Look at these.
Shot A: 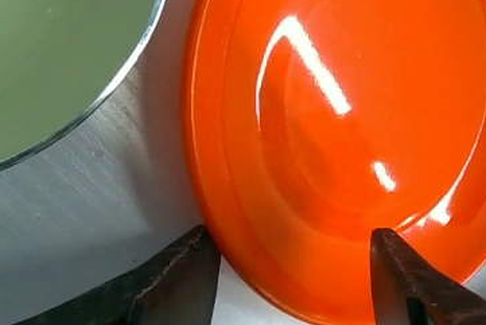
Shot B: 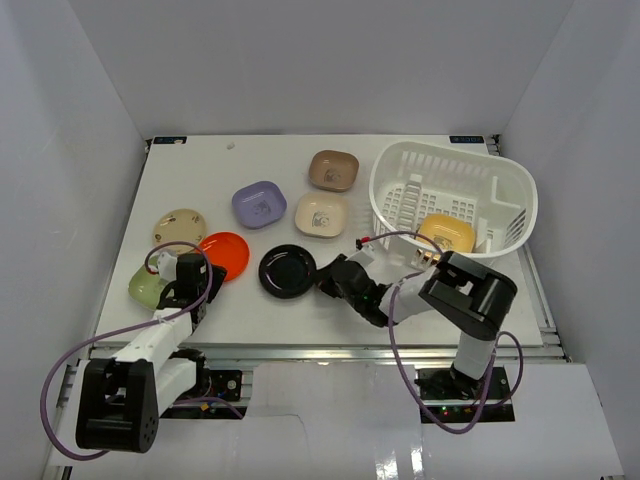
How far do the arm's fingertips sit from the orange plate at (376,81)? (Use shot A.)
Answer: 2.3 inches
